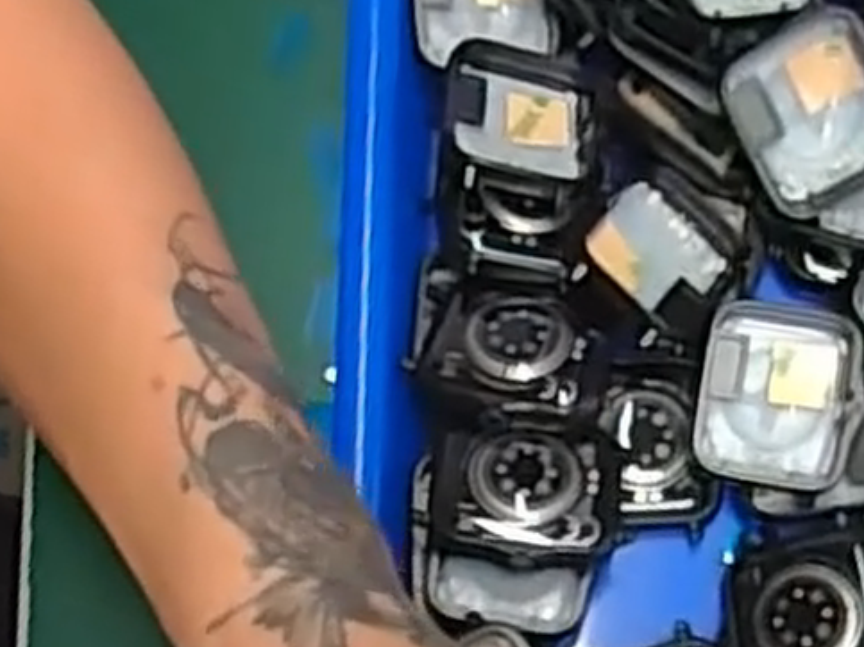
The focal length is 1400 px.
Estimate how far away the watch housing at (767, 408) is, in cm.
33.4
